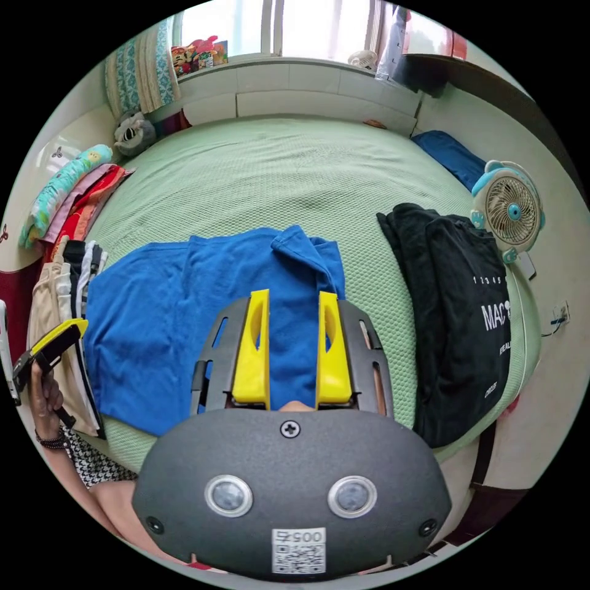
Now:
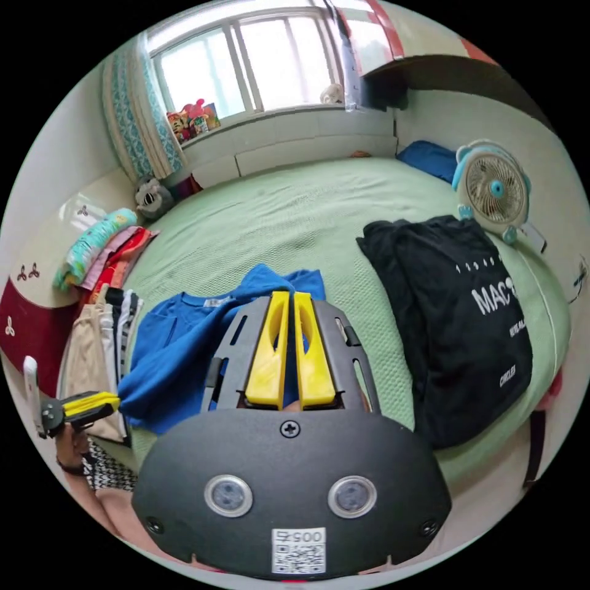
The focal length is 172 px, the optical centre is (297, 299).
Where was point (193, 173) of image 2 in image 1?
[185, 108]
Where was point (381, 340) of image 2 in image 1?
[396, 337]
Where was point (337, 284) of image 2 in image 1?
[355, 263]
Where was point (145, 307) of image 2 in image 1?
[109, 262]
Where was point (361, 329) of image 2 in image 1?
[377, 322]
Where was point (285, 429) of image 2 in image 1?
on the gripper
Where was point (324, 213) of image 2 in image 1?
[339, 174]
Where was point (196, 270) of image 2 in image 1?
[175, 218]
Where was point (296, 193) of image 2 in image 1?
[304, 145]
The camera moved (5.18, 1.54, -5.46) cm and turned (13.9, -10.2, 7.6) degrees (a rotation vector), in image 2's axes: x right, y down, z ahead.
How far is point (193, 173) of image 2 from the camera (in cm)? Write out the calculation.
In image 1: (185, 108)
Lens distortion: too large to triangulate
Depth by eye ~ 89.8 cm
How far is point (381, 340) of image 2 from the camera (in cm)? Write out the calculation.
In image 1: (396, 337)
Lens distortion: too large to triangulate
Depth by eye ~ 20.8 cm
